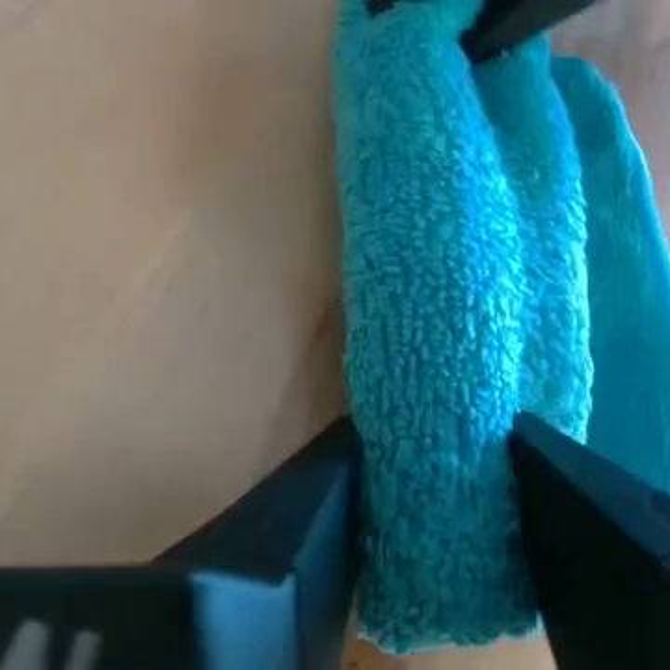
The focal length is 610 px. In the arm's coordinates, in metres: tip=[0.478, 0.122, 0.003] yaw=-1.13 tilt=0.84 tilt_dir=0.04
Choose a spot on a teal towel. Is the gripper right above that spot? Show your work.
Teal towel: at (510, 291)
Going straight down, the gripper lands at: (431, 440)
Error right in the image ~ 0.007 m
Error up in the image ~ 0.022 m
Image right, in the arm's axes = (cos(yaw), sin(yaw)) = (cos(-1.13), sin(-1.13)) = (0.427, -0.904)
Image up, in the arm's axes = (-sin(yaw), cos(yaw)) = (0.904, 0.427)
Move = error right * image right + error up * image up = 0.007 * (0.427, -0.904) + 0.022 * (0.904, 0.427) = (0.023, 0.003) m
Target = tip + move = (0.478, 0.122) + (0.023, 0.003) = (0.501, 0.125) m
Distance to move = sqrt(0.023**2 + 0.003**2) = 0.023 m
Lined up (within 0.02 m)? 0.023 >= 0.02, so no
